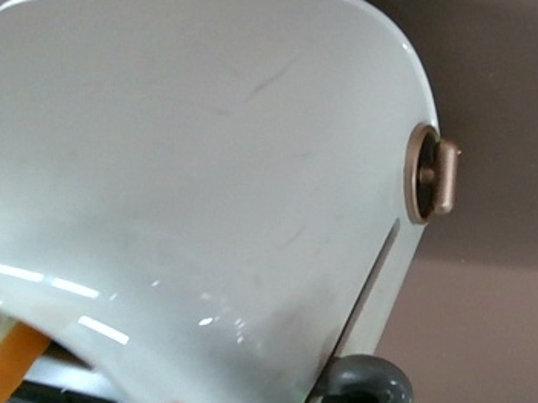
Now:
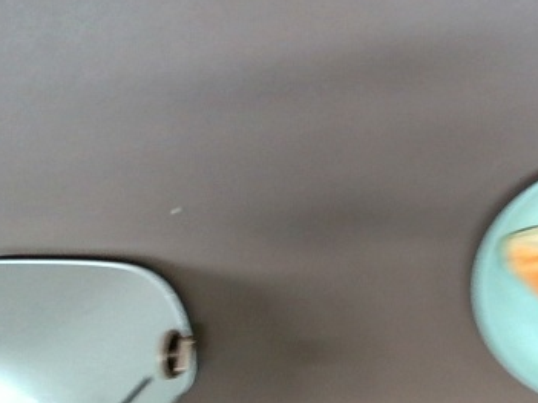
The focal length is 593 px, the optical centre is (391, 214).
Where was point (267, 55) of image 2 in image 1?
out of view
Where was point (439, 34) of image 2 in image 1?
out of view
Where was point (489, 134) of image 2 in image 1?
out of view
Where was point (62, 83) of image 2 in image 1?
out of view
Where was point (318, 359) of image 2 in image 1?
out of view
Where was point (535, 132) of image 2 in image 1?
out of view
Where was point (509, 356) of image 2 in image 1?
out of view
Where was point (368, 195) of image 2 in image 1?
out of view
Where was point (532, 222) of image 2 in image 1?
out of view
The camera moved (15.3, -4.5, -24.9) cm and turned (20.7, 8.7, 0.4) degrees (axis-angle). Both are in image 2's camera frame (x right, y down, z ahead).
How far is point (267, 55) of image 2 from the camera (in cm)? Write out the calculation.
In image 1: out of view, so can't triangulate
Depth by eye ≈ 41.8 cm
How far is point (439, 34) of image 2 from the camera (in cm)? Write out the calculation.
In image 1: out of view, so can't triangulate
Depth by eye ≈ 39.4 cm
